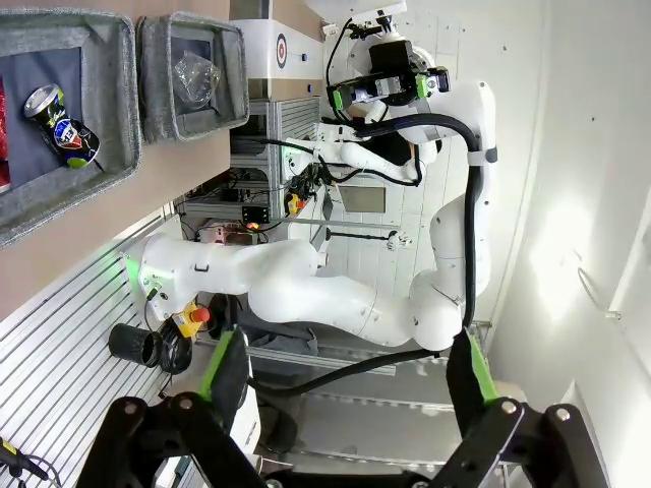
[request] Roughly how far is the point at (x=563, y=47) from the point at (x=519, y=118) in the actual scene?
[reply] About 2.6 feet
[request] Roughly how far is the point at (x=465, y=51) from the point at (x=111, y=434) in the actual scene?
[reply] About 11.0 feet
[request] Roughly how far is the point at (x=206, y=427) from the point at (x=599, y=385) in the actual scene?
[reply] About 7.4 feet
[request] What distance separates the point at (x=206, y=427) from the camera?
[reply] About 0.3 feet
[request] What depth does the camera see the point at (x=519, y=118) at?
[reply] About 9.2 feet
[request] From where the camera stands, is the point at (x=514, y=62) or the point at (x=563, y=47) closer?
[reply] The point at (x=563, y=47)
[request] The point at (x=465, y=51): how much farther than the point at (x=599, y=385)?
[reply] About 3.7 feet
